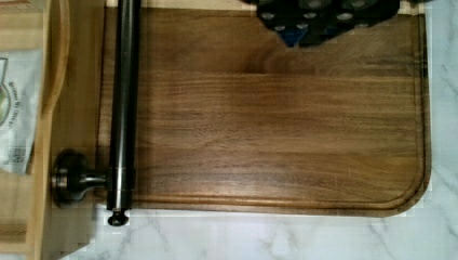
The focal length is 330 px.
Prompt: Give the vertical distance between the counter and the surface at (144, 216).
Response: 0.0 in

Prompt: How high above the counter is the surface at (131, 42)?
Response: 3.0 in

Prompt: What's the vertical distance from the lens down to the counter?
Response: 14.6 in

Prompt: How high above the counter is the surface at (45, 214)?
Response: 4.3 in

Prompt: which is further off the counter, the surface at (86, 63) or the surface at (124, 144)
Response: the surface at (124, 144)

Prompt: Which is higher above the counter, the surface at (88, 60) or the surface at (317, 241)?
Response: the surface at (88, 60)

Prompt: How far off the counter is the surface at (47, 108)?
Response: 4.3 in

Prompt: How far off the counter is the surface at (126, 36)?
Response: 3.1 in

